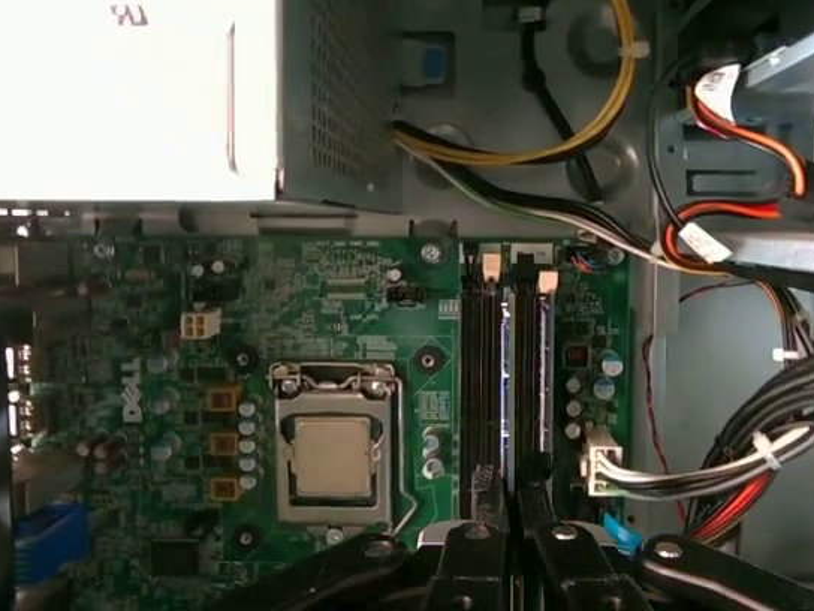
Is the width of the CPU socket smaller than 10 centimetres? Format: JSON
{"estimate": true}

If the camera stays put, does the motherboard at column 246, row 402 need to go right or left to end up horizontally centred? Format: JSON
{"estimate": "right"}

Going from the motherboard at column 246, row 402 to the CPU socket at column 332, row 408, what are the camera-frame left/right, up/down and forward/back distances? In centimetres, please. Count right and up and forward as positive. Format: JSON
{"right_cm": 3.4, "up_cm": -0.3, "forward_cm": 0.2}

